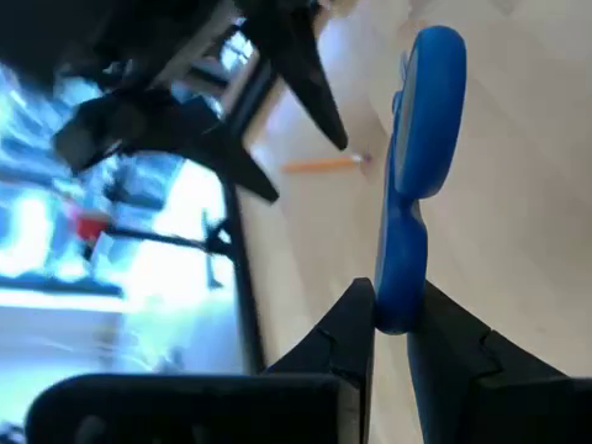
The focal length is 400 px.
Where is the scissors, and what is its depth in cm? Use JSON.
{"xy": [413, 185], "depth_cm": 8.5}
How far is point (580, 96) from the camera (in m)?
0.254
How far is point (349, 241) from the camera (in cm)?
40.7
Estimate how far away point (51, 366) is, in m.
3.953
